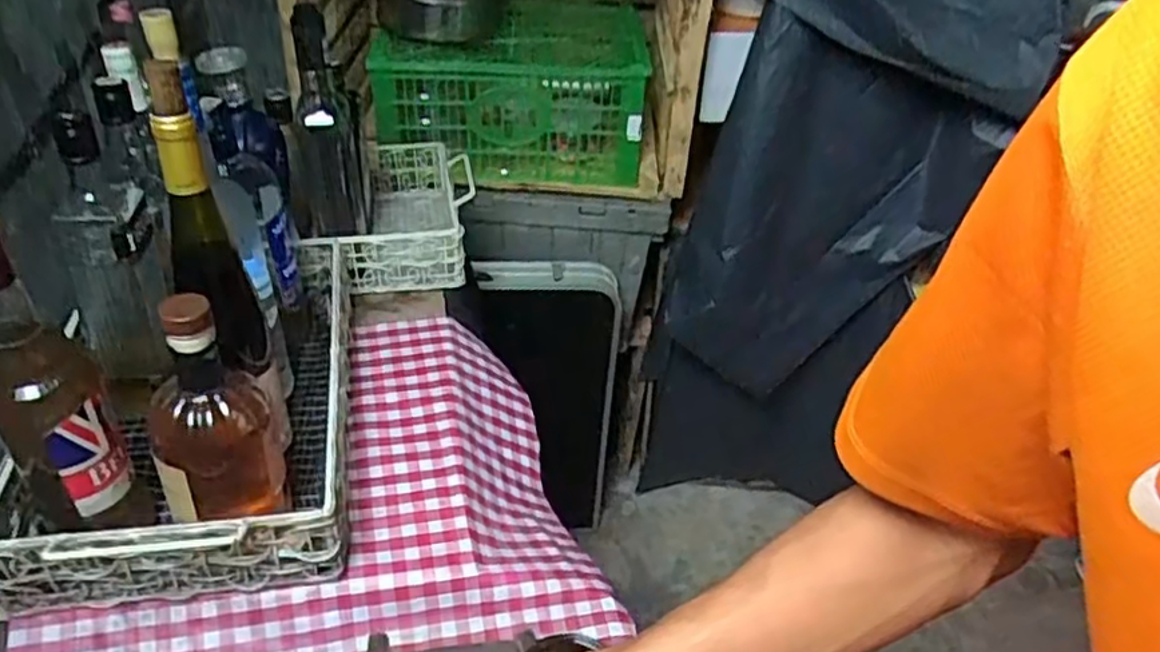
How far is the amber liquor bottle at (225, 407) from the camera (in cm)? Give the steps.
Edge pixels: (198, 294), (228, 520)
True size ≈ 17.8 cm
Size in the image = √((228 − 198)² + (520 − 294)²) = 228 px
Focal length ≈ 820 px
Distance = focal length × true size ÷ size in the image = 820 × 17.8 ÷ 228 = 64.0 cm
